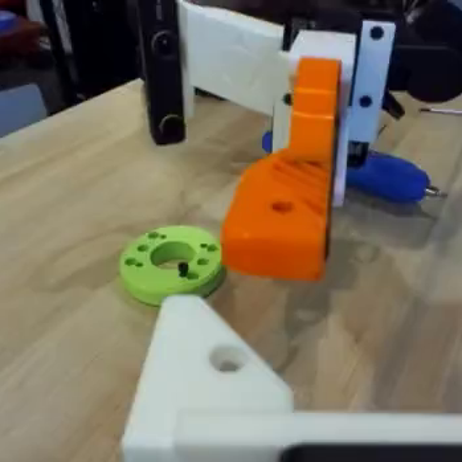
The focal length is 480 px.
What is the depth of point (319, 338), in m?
0.373
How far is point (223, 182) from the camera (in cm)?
55.4
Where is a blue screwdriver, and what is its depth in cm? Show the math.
Location: (387, 175)
Endpoints: (390, 201), (404, 159)
Size in the image = sqrt((404 - 390)^2 + (201 - 159)^2) = 44 px
Physical size ≈ 4.7 cm
Depth = focal length * physical size / size in the image = 480 * 4.7 / 44 = 51.3 cm
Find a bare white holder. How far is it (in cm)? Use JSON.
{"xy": [208, 385], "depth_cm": 11.2}
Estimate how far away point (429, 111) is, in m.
0.735
